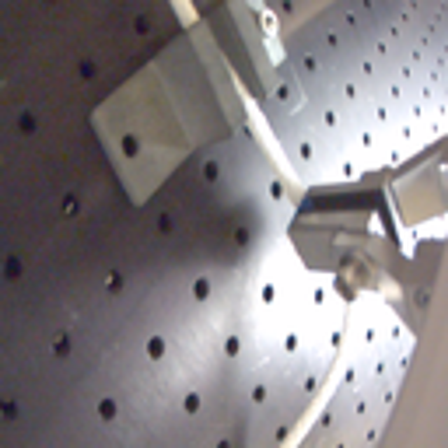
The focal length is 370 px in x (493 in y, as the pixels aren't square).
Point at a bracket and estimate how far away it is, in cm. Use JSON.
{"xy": [176, 106], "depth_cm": 12.6}
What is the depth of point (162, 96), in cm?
12.5
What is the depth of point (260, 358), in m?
0.16
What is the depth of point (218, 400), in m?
0.15
